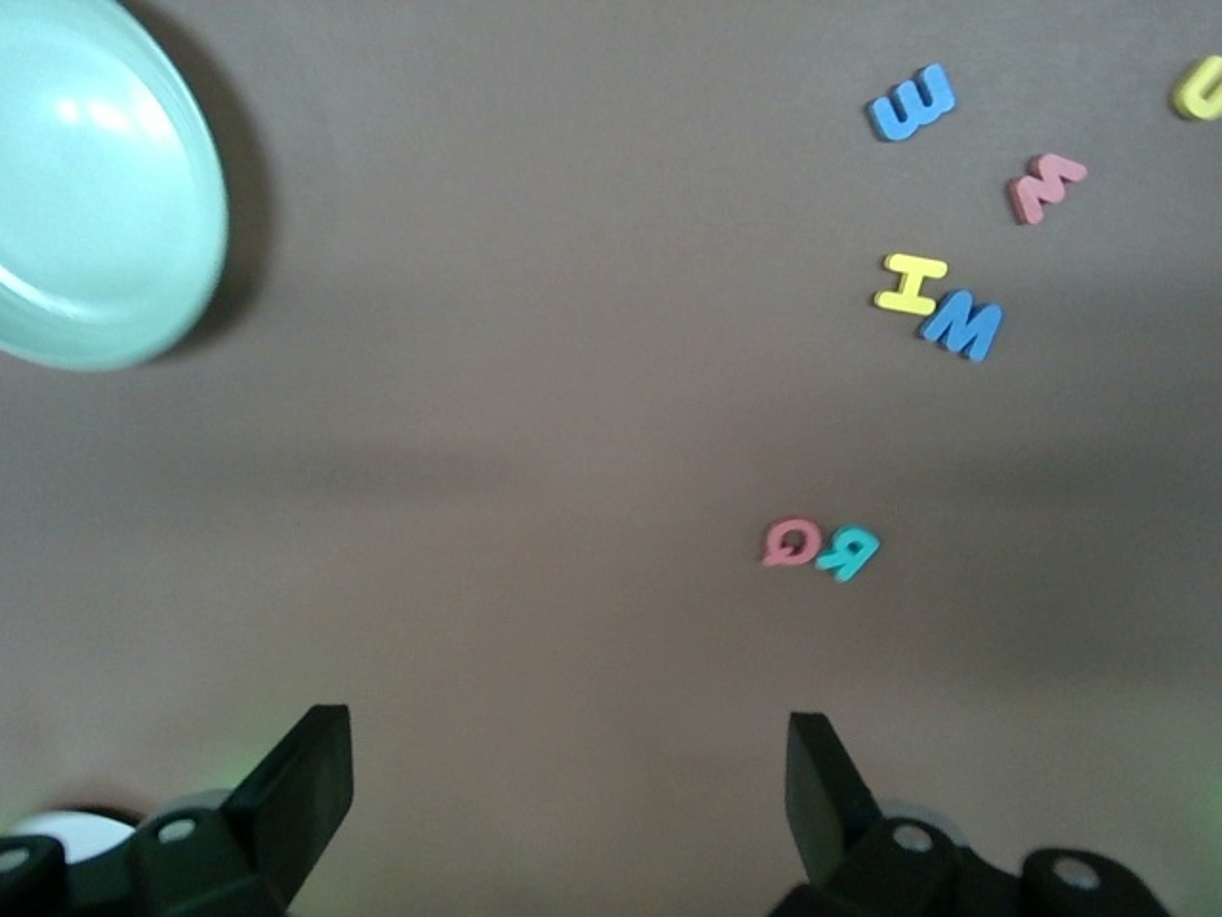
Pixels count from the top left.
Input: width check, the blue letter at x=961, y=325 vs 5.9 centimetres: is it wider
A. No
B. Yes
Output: A. No
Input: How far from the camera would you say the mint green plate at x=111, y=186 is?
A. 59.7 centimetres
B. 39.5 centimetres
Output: B. 39.5 centimetres
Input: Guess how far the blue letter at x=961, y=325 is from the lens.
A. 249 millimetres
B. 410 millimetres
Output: B. 410 millimetres
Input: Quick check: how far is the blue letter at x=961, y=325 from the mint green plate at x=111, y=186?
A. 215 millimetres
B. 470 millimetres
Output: B. 470 millimetres
